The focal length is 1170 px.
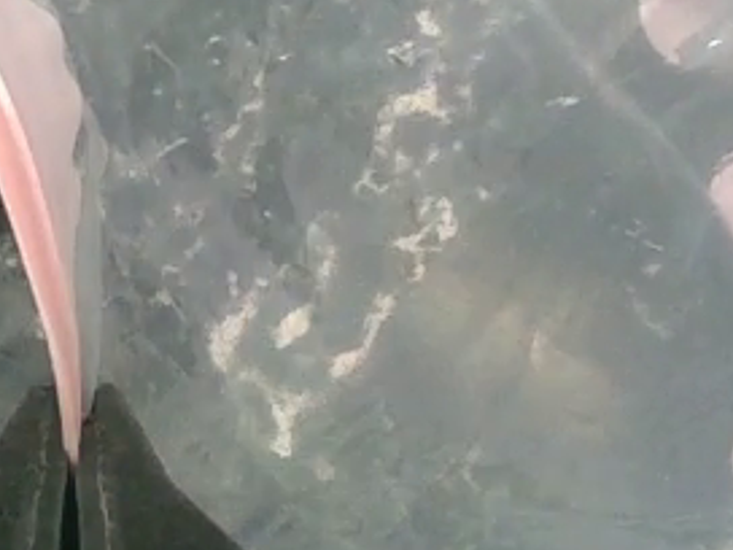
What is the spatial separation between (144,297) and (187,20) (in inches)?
3.21

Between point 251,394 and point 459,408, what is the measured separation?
0.058 meters

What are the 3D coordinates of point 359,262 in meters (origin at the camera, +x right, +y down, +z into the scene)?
(-0.004, -0.003, 0.341)

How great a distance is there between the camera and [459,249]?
0.337m

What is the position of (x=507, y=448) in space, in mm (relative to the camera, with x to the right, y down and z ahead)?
(37, 48, 342)

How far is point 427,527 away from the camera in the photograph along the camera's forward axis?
345 mm

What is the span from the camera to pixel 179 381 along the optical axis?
1.125 ft

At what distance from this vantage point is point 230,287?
342 millimetres

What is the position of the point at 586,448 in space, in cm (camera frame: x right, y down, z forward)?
(5.6, 4.7, 33.8)

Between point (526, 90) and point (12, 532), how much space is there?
252 millimetres

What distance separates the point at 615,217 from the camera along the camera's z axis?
1.075 feet

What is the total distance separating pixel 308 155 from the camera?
0.336 m

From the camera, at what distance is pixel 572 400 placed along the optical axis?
33.8 cm

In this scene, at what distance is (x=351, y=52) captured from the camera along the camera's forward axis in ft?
1.079

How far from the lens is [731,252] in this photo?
0.325 m
